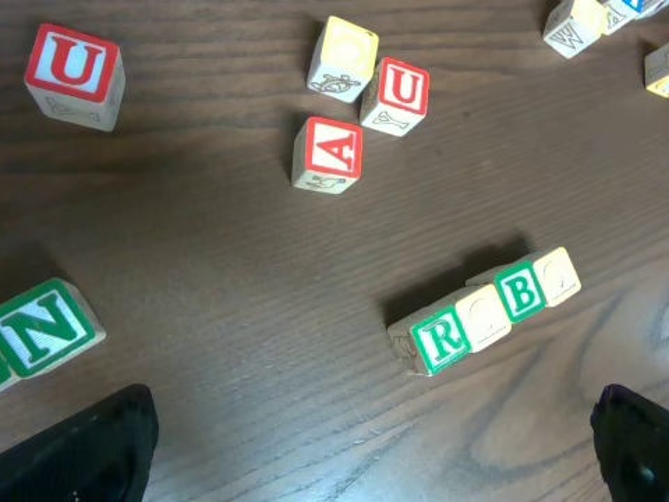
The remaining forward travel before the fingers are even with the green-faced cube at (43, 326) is 0.072 m.
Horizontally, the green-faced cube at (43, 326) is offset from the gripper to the left.
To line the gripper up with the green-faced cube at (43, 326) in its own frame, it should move 0.126 m left and 0.030 m down.
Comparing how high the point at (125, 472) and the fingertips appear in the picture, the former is lower.
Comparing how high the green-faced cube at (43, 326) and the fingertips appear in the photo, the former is higher.
